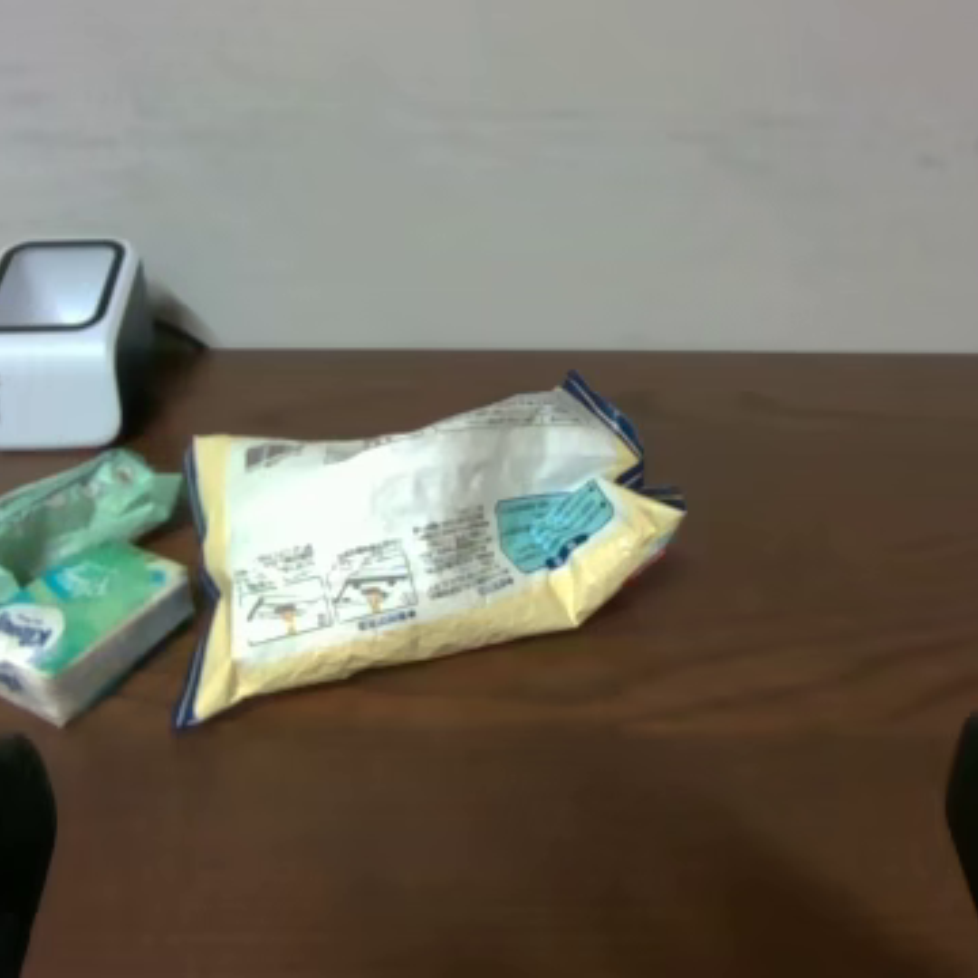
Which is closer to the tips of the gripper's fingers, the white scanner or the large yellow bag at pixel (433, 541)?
large yellow bag
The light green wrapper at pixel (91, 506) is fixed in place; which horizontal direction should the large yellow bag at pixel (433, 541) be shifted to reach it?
left
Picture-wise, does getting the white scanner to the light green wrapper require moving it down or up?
down
